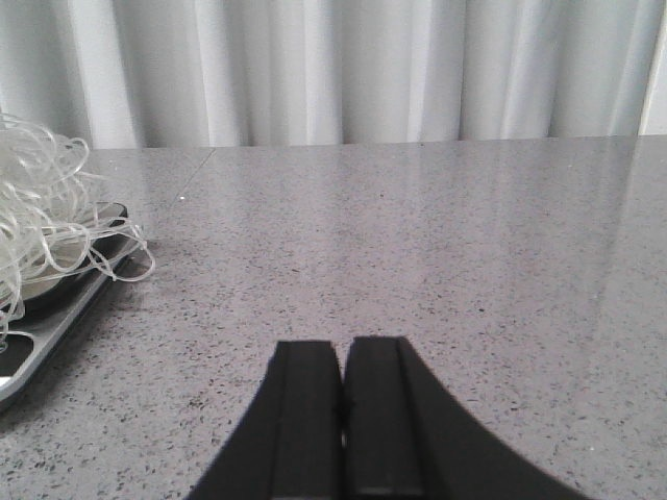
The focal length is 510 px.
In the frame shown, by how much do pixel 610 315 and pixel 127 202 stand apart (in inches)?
16.28

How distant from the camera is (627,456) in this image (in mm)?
208

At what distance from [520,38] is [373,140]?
0.732ft

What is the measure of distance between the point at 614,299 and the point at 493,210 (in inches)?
6.10

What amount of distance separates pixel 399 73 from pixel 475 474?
26.40 inches

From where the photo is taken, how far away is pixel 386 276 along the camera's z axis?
349mm

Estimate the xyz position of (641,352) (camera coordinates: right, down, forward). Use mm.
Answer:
(162, 60, 269)

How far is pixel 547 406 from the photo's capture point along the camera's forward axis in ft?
0.769

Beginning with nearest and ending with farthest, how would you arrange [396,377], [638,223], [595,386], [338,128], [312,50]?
[396,377], [595,386], [638,223], [312,50], [338,128]

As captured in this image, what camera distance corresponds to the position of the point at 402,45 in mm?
669

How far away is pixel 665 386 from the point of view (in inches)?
9.62

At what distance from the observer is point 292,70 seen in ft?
2.206

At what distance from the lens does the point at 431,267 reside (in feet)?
1.183

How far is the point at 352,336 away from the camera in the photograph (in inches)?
11.24

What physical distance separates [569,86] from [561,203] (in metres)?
0.302

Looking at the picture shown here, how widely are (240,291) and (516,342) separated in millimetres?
171

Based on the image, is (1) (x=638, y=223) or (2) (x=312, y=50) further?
(2) (x=312, y=50)

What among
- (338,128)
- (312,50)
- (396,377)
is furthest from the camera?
(338,128)

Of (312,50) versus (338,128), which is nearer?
(312,50)

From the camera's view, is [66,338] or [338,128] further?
[338,128]

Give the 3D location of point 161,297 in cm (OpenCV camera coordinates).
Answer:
(-10.9, 3.8, 33.0)

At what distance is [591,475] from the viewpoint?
20.0 centimetres

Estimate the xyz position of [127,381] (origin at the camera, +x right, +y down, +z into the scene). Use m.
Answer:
(-0.100, 0.071, 0.256)
